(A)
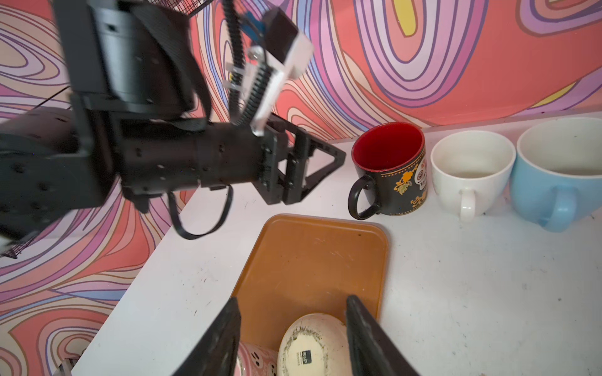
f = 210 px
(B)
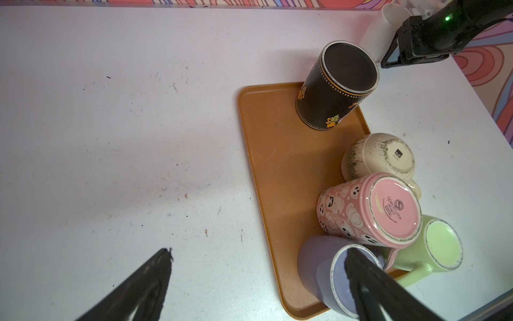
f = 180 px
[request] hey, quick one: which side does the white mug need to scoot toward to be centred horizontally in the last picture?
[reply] left
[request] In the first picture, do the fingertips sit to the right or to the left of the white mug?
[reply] left
